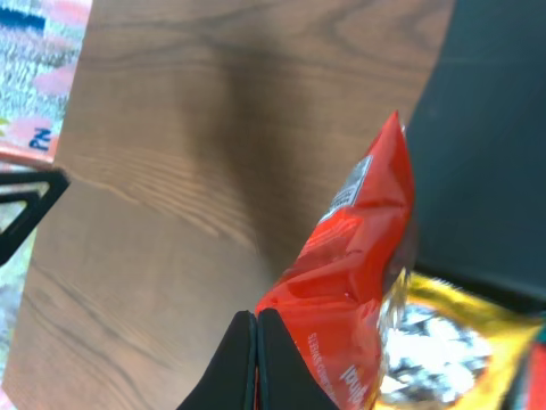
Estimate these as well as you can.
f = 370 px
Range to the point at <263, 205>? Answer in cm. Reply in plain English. Relative to the camera, the point at <263, 205> sits at a depth of 41.2 centimetres.
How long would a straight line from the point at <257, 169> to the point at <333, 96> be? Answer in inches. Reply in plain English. The real-world distance between the point at <257, 169> and the point at <333, 96> is approximately 4.5 inches.
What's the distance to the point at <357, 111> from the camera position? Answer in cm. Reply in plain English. Seen from the camera, the point at <357, 111> lies at a depth of 36.4 centimetres.
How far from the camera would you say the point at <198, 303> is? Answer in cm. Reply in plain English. The point at <198, 303> has a depth from the camera of 44.8 centimetres.
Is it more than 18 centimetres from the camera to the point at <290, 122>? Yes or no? yes
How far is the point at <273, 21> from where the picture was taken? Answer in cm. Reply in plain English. The camera is separated from the point at <273, 21> by 43.2 centimetres.
